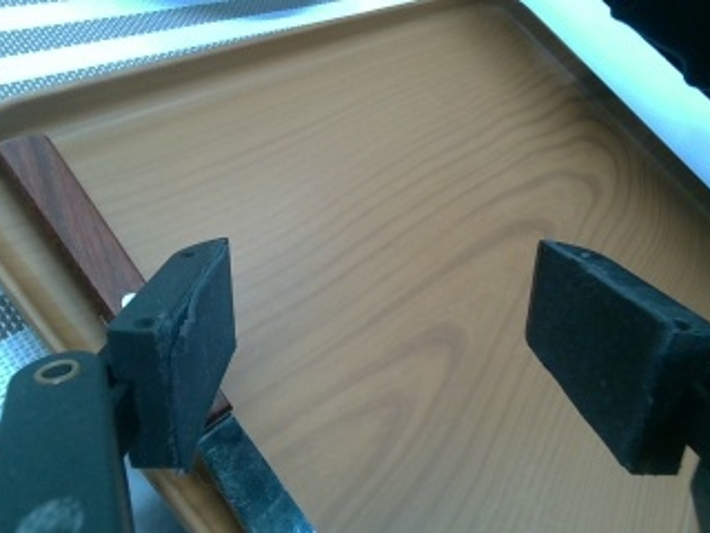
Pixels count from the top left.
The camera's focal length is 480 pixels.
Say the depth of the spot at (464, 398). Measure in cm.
17.2 cm.

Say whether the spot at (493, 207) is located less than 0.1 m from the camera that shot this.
no

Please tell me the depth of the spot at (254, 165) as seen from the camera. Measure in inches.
Roughly 7.0 in from the viewpoint.

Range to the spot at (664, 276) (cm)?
About 27.9 cm.

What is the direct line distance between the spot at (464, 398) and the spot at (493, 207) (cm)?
I get 10.3 cm.

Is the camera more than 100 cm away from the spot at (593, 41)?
no

